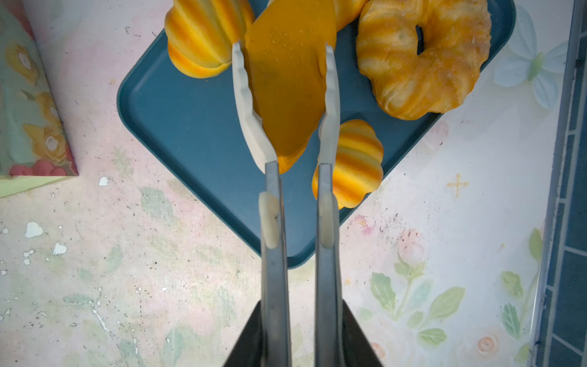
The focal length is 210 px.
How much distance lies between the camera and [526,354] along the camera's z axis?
275 millimetres

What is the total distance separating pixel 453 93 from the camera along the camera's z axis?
202 mm

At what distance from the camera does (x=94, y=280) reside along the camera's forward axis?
0.823 feet

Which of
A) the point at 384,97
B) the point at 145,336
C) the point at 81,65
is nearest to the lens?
the point at 384,97

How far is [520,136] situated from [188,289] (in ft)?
1.44

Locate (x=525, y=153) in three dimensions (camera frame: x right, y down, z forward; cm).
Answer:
(27.6, -4.5, 25.1)

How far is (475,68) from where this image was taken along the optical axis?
19.9 cm

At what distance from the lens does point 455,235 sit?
0.26m

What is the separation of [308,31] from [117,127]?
9.40 inches

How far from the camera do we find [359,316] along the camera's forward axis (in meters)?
0.26

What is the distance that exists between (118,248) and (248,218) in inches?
6.34

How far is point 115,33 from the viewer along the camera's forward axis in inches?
8.93

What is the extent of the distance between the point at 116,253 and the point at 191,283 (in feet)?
0.31

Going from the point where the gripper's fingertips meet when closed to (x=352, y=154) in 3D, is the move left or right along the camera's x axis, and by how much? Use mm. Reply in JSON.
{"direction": "right", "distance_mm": 51}

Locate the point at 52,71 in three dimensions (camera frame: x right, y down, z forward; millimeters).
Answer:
(-271, -125, 229)

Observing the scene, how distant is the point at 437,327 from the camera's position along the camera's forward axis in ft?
0.88

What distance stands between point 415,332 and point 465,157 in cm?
21.6

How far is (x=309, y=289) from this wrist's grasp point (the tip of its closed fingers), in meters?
0.18

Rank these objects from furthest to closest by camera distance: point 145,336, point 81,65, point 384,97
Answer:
1. point 145,336
2. point 81,65
3. point 384,97

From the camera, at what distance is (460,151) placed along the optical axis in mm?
249

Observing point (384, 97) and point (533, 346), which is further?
point (533, 346)

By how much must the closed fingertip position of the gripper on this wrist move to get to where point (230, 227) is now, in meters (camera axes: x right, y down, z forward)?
(-0.075, -0.014, 0.138)

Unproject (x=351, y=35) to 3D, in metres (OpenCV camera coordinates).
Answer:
(0.058, -0.161, 0.227)

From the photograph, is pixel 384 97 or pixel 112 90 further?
pixel 112 90

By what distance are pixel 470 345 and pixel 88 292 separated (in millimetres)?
488

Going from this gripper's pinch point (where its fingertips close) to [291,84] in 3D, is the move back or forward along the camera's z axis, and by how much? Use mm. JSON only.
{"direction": "forward", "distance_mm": 33}

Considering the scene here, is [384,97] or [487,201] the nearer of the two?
[384,97]
